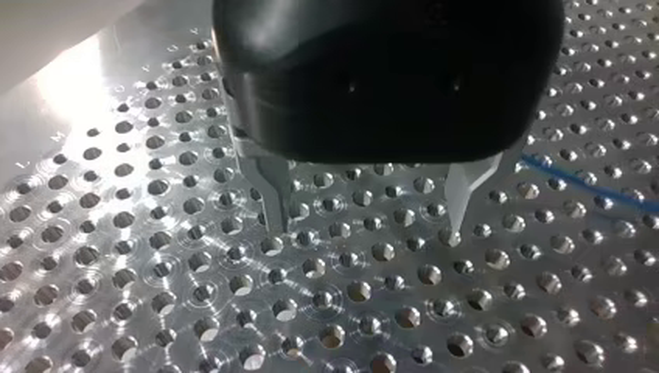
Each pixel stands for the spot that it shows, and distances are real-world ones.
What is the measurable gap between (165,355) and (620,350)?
159 mm

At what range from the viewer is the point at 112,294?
179 mm

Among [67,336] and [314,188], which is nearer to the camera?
[67,336]

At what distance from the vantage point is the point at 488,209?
7.91 inches

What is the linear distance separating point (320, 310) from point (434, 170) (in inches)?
3.29

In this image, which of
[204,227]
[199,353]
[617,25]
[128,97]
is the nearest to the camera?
[199,353]

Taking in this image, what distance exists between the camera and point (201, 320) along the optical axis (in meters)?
0.173

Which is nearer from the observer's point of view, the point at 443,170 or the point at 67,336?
the point at 67,336

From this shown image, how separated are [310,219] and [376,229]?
2.8 centimetres

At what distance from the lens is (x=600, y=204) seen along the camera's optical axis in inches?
7.96

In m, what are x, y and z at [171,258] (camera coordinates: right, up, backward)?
(-0.065, -0.023, -0.187)

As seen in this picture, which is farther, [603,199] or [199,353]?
[603,199]

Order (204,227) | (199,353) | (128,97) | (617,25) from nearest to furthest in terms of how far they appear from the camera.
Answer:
1. (199,353)
2. (204,227)
3. (128,97)
4. (617,25)

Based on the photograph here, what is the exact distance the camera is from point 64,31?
0.916 ft

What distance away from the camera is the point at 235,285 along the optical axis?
0.182 meters

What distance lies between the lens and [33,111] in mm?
238

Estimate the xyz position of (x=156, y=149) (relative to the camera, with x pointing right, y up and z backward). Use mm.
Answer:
(-84, 24, -222)

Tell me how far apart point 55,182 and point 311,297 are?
0.420 ft

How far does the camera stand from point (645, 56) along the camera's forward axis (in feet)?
0.872

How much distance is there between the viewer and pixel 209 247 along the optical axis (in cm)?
19.0

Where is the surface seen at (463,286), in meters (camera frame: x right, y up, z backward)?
(0.049, -0.032, -0.179)

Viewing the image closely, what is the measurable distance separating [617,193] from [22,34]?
0.329 m

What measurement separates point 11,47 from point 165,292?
0.196 metres
